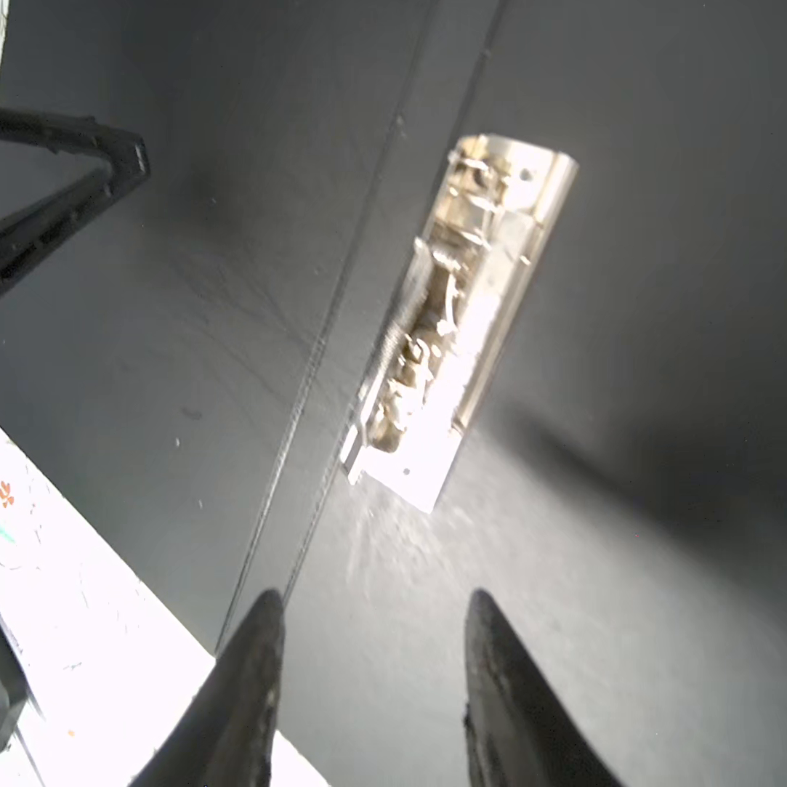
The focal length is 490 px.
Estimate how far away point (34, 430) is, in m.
0.251
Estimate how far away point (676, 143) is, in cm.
11.4
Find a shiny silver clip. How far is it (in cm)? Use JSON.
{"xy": [504, 185], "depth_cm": 13.2}
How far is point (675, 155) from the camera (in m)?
0.115
